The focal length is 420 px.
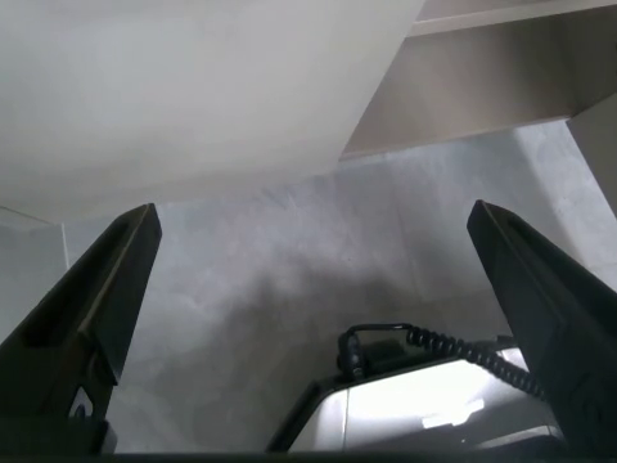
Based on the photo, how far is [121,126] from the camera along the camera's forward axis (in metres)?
0.339

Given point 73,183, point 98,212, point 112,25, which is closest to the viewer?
point 112,25

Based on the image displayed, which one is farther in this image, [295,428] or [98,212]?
[98,212]

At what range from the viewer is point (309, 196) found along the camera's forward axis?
72.5 cm

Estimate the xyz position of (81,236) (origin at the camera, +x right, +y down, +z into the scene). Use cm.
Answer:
(-36.4, 0.7, 65.3)

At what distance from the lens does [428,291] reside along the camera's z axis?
735 mm

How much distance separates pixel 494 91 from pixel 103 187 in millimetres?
585

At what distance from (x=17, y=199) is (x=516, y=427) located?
0.601 metres

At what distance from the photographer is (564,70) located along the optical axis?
681mm

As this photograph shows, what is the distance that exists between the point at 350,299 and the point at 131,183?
1.311 feet

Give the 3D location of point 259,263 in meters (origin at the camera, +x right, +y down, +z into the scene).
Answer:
(-0.083, 0.052, 0.696)

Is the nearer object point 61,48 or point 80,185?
point 61,48

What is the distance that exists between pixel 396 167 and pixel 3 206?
1.921ft

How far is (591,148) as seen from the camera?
2.163 feet

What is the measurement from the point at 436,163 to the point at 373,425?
0.475 m

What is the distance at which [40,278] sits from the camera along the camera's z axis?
1.844ft

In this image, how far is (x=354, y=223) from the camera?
730 millimetres

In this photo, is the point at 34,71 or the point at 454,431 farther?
the point at 454,431

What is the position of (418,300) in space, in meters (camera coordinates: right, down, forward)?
(0.187, 0.118, 0.730)

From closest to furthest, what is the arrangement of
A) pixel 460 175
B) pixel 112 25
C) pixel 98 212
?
pixel 112 25
pixel 98 212
pixel 460 175

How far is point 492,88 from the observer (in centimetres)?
67.1

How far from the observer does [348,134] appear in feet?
1.611

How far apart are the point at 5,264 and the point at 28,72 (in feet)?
1.120
